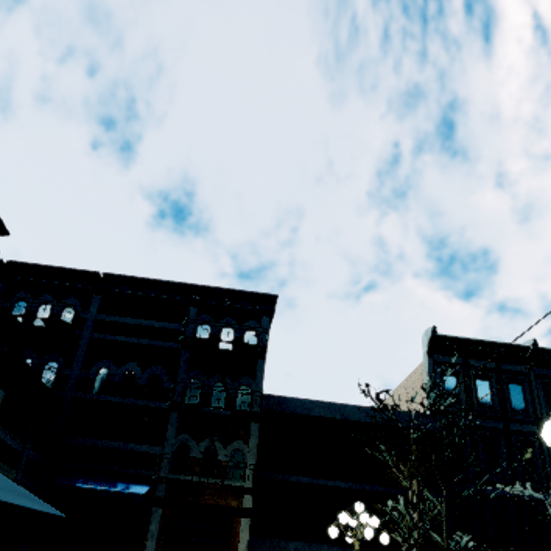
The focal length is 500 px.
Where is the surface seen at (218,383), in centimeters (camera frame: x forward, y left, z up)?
(1907, 229, -438)

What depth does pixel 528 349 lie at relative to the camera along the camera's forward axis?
976 inches

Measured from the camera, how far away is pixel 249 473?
17.0 m

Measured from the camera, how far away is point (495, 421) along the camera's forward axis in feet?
75.7

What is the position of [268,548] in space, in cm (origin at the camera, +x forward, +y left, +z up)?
(1773, 31, -1030)

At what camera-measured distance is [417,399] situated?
2719 cm

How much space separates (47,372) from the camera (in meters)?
18.5

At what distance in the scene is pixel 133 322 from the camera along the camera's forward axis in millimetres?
19842

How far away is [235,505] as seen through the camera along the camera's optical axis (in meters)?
16.5

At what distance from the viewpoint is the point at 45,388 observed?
15.3 m

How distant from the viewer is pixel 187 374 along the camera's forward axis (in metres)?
18.9
